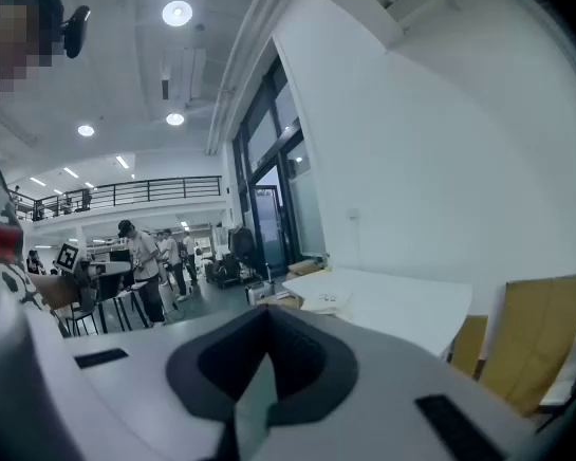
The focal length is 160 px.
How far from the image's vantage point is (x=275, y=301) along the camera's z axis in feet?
5.169

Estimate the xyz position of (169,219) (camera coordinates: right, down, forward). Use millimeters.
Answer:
(-4359, -402, 4990)

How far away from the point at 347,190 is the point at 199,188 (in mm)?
5540

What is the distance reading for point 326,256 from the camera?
1484mm

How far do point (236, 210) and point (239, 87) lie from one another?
345.5cm

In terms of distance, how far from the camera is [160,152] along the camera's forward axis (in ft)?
14.892

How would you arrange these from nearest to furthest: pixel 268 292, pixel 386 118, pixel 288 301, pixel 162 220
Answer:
pixel 386 118 → pixel 288 301 → pixel 268 292 → pixel 162 220

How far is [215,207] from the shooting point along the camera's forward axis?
17.571 feet

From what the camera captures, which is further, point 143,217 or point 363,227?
point 143,217

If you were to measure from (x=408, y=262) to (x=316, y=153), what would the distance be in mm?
1344

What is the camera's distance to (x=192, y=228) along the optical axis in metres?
5.837

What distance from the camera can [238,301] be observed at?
2793 millimetres

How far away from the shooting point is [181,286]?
9.640ft

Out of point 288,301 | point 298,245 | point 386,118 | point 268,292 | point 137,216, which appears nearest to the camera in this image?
point 386,118

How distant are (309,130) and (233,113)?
3406 millimetres

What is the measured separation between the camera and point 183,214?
4.968 m

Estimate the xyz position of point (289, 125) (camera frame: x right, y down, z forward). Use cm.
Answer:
(4.8, -183.4, 249.1)

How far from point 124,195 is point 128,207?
0.660 metres

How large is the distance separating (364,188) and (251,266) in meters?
3.250

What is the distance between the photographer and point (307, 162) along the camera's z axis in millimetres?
2303

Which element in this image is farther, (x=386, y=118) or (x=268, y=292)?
(x=268, y=292)

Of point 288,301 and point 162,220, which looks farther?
point 162,220

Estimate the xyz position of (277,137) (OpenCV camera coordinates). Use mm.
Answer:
(-167, -1676, 2644)
